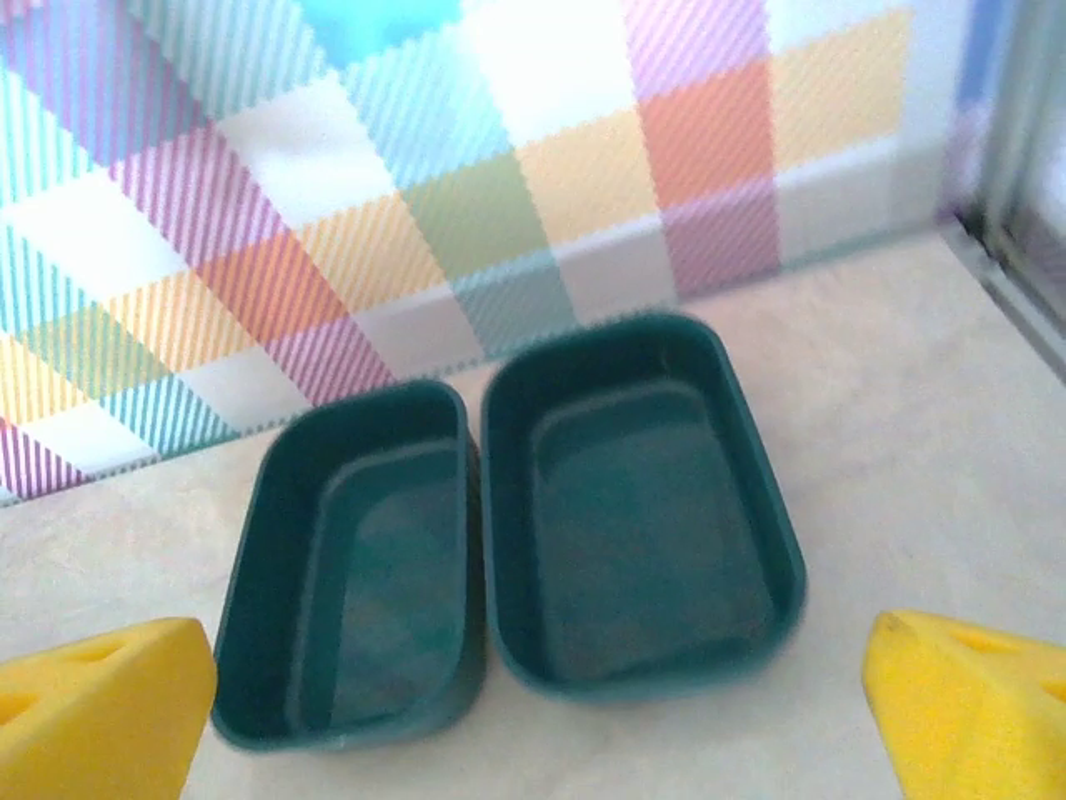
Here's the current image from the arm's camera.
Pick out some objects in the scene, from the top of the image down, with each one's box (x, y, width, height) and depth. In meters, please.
1. colorful checkered cloth: [0, 0, 1013, 502], 0.468 m
2. dark green plastic tray: [481, 315, 325, 383], 0.418 m
3. dark green plastic tray: [213, 382, 272, 368], 0.454 m

